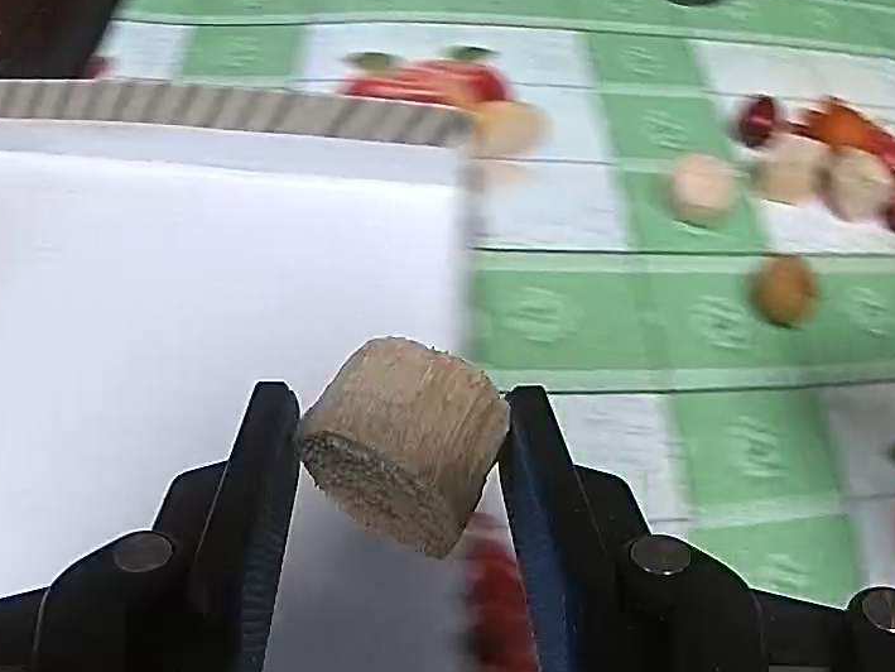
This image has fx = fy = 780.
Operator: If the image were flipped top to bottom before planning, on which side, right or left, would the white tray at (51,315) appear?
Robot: Left.
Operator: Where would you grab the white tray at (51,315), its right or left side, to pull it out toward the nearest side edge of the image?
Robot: Left.
